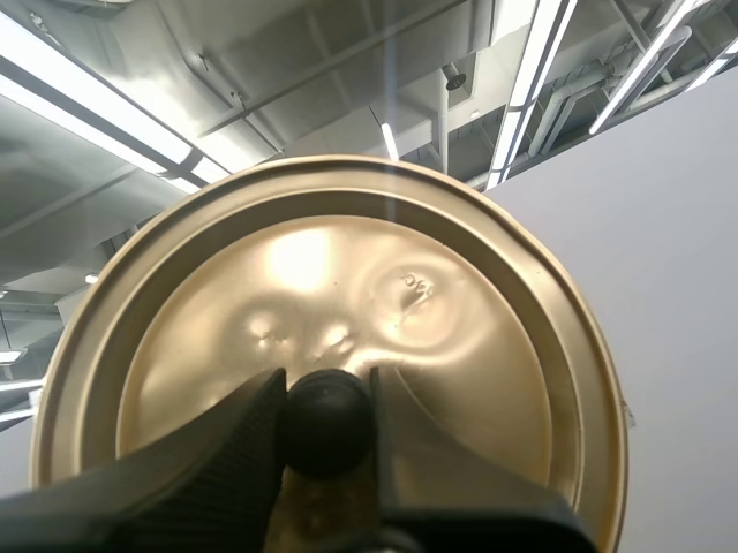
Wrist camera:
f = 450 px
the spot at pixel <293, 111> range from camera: 214.2 cm
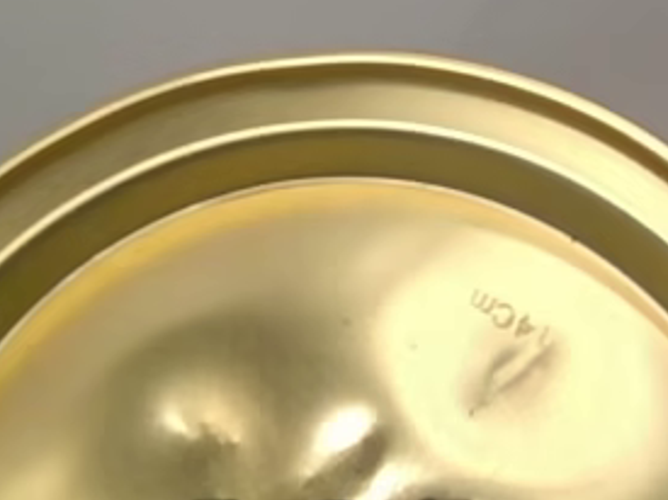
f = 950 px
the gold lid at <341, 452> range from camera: 14.4 cm
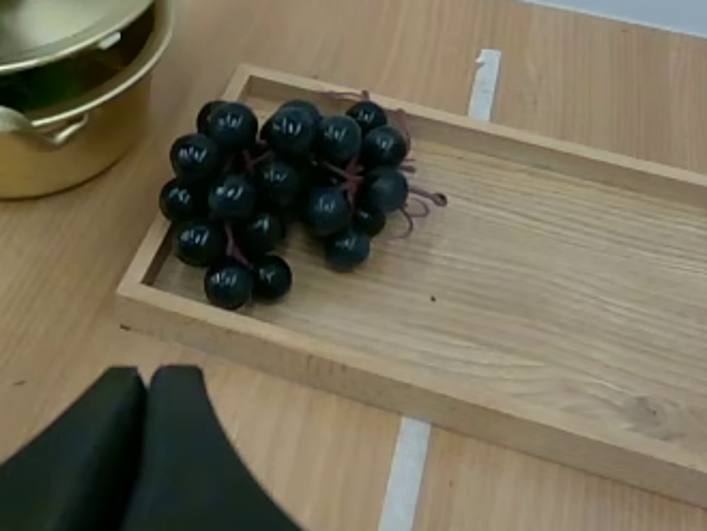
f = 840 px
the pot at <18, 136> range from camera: 32.0 cm
